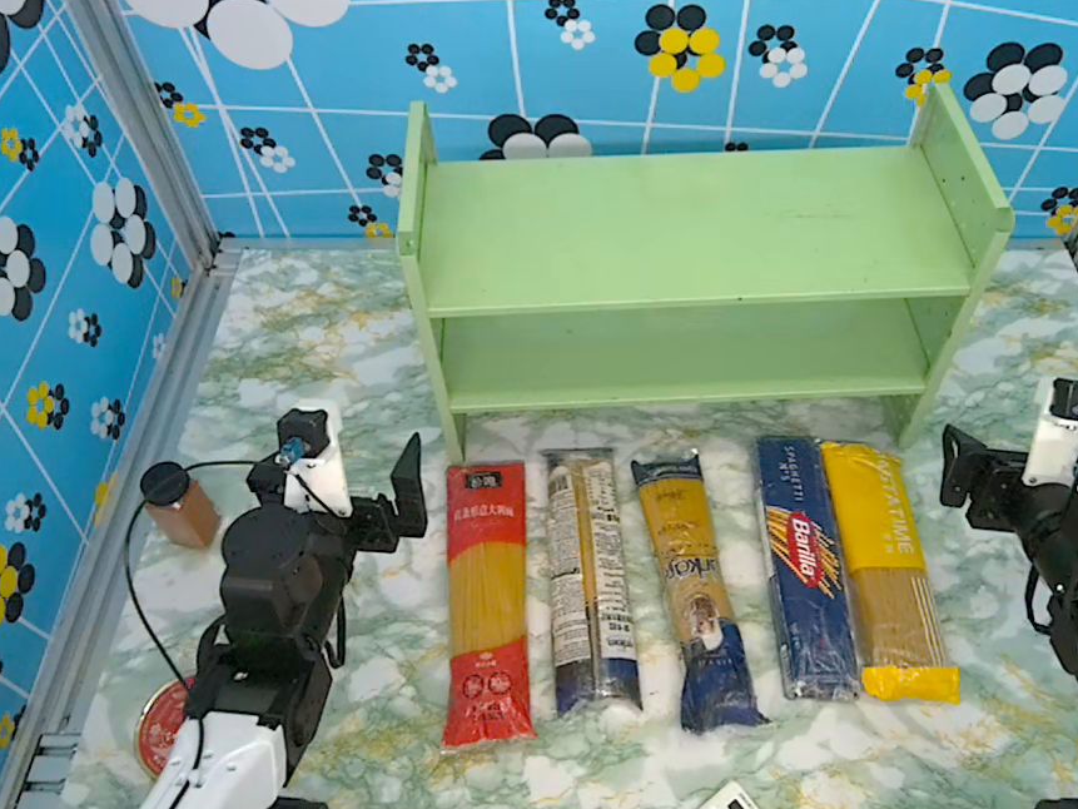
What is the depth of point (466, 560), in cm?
91.7
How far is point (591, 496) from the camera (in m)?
0.954
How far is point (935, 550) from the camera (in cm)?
94.7
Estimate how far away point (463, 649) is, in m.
0.856
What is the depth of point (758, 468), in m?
0.986
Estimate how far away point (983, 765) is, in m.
0.818
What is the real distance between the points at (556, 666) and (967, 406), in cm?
55.7
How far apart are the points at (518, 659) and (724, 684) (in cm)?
18.8
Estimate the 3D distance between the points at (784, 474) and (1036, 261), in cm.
51.0
